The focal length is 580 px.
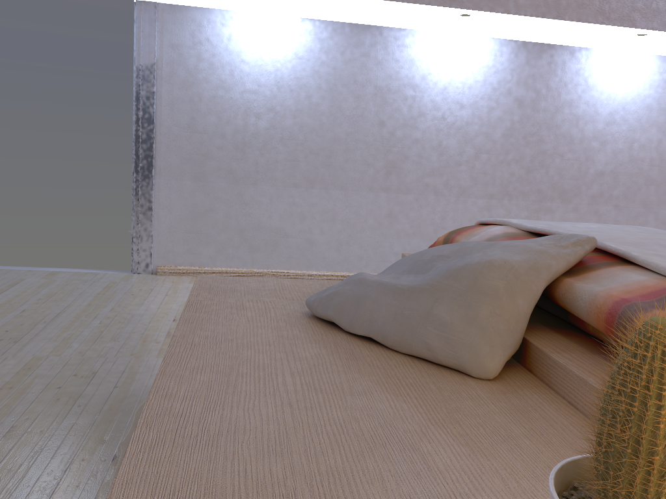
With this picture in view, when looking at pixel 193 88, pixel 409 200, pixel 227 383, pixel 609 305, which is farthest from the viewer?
pixel 409 200

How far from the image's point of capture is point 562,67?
9.99 ft

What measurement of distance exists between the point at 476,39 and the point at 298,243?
54.9 inches

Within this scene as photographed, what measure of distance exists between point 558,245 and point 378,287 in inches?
14.3

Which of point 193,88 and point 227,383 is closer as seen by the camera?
point 227,383

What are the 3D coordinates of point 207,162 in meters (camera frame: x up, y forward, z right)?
(0.44, 2.87, -0.62)

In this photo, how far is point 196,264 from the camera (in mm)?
2947

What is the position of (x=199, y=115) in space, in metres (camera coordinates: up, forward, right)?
(0.65, 2.83, -0.65)

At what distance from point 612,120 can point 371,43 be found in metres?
1.39

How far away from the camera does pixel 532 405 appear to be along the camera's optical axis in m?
0.89

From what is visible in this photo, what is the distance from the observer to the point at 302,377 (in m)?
0.94

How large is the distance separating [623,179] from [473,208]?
879mm

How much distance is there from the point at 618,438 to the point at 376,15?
9.19 feet

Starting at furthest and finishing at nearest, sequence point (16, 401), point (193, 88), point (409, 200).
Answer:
1. point (409, 200)
2. point (193, 88)
3. point (16, 401)

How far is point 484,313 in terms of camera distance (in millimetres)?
1013

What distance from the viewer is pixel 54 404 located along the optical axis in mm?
1445

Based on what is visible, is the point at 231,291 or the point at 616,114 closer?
the point at 231,291

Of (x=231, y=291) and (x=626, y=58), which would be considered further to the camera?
(x=626, y=58)

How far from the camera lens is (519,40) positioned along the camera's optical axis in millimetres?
2986

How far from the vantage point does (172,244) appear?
291 centimetres

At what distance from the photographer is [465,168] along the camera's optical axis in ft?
10.0

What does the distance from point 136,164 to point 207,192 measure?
0.36m

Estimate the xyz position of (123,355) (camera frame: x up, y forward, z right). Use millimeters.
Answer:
(-332, 1802, -653)
